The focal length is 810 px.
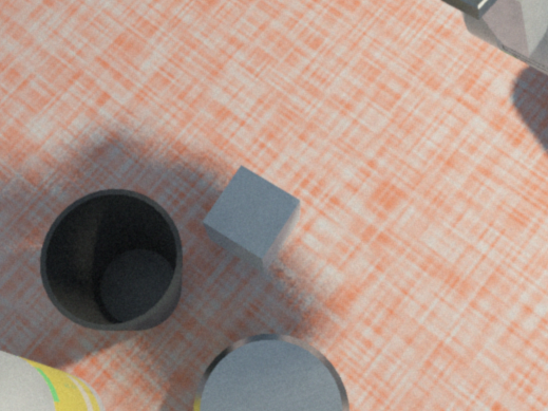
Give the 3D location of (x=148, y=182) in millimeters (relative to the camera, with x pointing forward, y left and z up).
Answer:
(515, 81, 15)

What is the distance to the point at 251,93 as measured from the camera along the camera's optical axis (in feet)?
1.741

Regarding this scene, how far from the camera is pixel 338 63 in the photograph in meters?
0.535

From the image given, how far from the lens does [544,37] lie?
281 mm

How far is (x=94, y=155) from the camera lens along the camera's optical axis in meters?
0.521

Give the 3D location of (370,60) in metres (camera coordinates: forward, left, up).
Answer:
(0.535, -0.063, 0.096)

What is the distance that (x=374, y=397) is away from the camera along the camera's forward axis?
47.4 centimetres

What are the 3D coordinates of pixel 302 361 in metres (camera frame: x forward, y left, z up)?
(0.446, -0.015, -0.085)

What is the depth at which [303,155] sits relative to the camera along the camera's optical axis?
51.7 centimetres

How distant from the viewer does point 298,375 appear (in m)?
0.444

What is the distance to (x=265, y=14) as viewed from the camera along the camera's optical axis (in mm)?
547

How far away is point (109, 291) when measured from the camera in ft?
1.610
